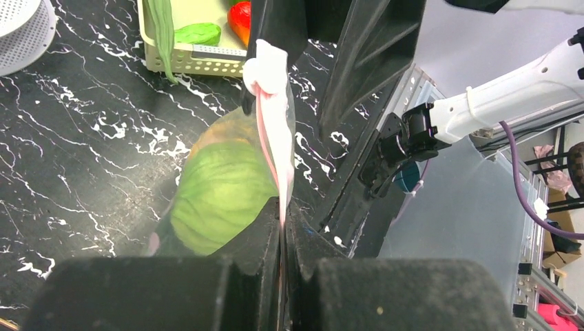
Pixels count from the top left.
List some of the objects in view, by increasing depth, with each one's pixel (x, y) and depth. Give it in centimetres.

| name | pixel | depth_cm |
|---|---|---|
| green pepper | [167, 32] | 36.8 |
| beige plastic basket | [227, 58] | 44.6 |
| green pepper | [204, 34] | 47.1 |
| cardboard box | [551, 258] | 177.9 |

